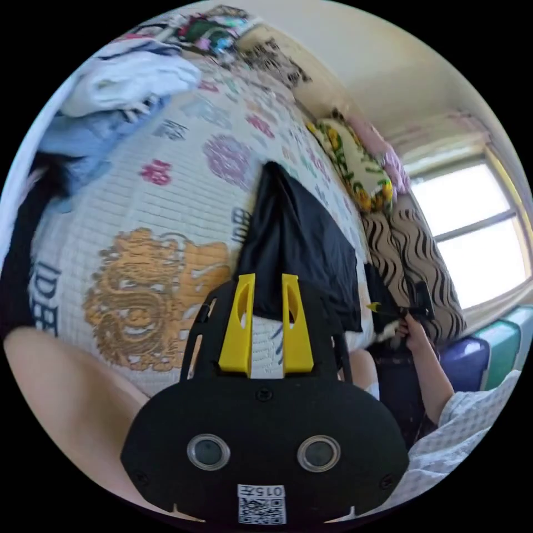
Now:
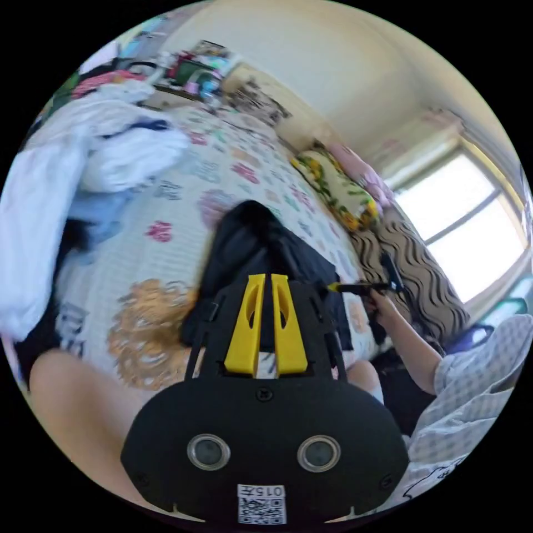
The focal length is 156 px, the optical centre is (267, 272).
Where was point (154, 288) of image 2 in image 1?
[144, 240]
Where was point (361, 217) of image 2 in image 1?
[375, 198]
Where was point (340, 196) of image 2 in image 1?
[357, 171]
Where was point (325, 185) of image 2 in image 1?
[341, 156]
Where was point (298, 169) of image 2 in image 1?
[315, 135]
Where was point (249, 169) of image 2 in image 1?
[264, 123]
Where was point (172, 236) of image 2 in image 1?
[171, 179]
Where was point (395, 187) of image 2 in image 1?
[412, 175]
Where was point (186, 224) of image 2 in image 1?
[190, 167]
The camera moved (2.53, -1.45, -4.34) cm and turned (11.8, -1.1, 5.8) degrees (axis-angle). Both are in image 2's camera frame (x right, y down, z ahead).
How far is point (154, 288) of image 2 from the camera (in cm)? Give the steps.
Match in image 1: (144, 240)
Lens distortion: too large to triangulate
Depth by eye ≈ 18.6 cm
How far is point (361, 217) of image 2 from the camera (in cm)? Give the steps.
Match in image 1: (375, 198)
Lens distortion: too large to triangulate
Depth by eye ≈ 107.5 cm
